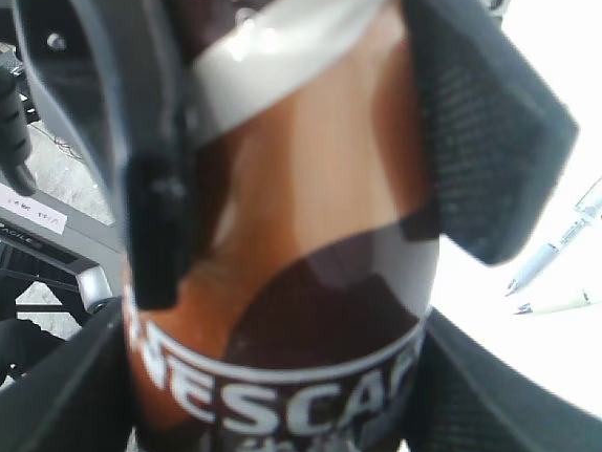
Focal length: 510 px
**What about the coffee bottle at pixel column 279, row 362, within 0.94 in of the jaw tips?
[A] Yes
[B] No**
[B] No

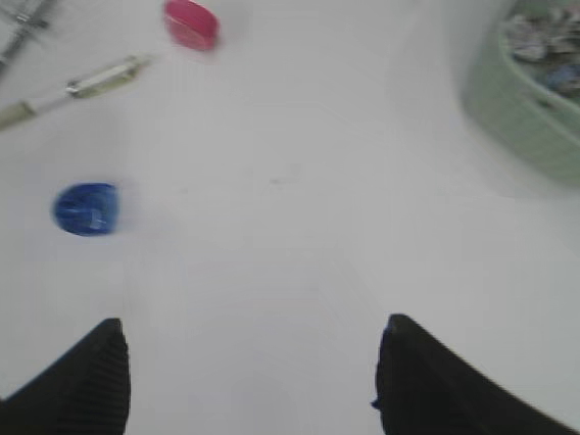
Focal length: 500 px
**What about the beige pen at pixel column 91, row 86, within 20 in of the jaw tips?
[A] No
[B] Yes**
[B] Yes

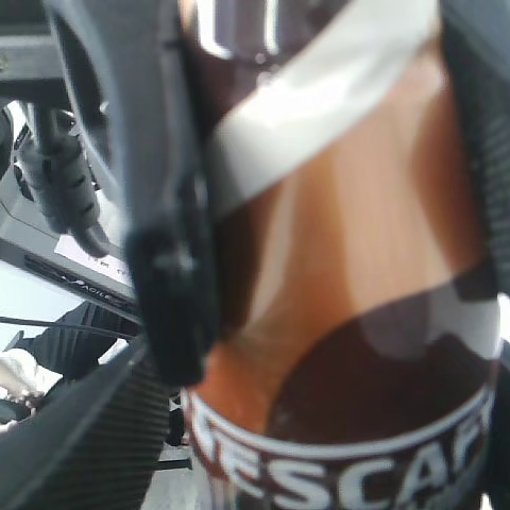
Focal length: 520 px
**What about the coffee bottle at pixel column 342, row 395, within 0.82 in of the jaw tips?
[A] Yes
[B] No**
[B] No

